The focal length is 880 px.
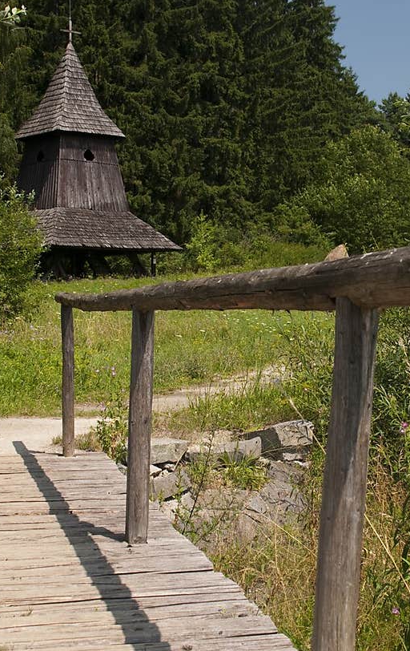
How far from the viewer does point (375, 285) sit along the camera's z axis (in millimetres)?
2055

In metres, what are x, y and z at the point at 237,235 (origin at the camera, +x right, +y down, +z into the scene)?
(1.47, -4.05, 40.02)

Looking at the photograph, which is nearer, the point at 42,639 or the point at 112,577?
the point at 42,639

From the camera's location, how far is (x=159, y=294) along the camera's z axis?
4153 mm

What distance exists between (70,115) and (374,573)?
29.8 meters

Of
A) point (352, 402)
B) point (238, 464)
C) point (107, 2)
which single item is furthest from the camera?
point (107, 2)

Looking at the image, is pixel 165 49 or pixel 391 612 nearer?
pixel 391 612

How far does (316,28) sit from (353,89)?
18.8ft

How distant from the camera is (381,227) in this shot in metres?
40.7

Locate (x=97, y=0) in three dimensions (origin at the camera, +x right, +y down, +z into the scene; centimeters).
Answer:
(-455, -1370, 3800)

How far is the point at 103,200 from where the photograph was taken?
33.2 metres

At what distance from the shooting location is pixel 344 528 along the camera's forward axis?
7.39ft

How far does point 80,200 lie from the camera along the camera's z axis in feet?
107

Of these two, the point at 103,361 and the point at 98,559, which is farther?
the point at 103,361

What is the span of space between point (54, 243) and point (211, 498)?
22.9 m

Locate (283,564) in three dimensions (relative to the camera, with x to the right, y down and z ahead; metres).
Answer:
(0.47, 1.43, 5.24)

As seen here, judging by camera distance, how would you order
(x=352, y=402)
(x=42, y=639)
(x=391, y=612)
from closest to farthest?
(x=352, y=402), (x=42, y=639), (x=391, y=612)

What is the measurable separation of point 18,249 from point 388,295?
1558cm

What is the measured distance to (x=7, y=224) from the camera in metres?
17.4

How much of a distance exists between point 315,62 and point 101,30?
18.7 meters

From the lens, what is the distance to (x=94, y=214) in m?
32.4

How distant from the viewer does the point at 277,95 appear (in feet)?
143

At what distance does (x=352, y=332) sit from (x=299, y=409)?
6.36 metres
